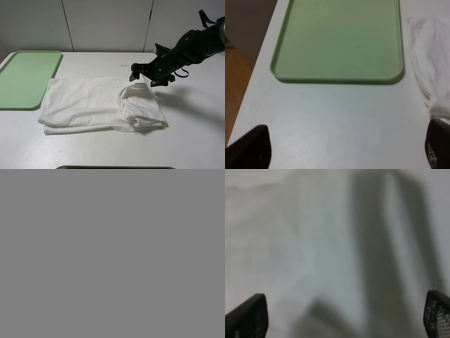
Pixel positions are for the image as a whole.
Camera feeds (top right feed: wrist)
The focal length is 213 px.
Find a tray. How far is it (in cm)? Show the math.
Location: (337, 39)
Endpoints: (277, 42), (401, 42)
Size in pixels = 401 - 277 = 124 px
Real size ≈ 25.4 cm
Distance = focal length × real size / size in pixels = 213 × 25.4 / 124 = 43.6 cm
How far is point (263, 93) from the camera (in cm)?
40.0
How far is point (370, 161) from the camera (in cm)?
31.9
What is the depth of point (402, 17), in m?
0.455
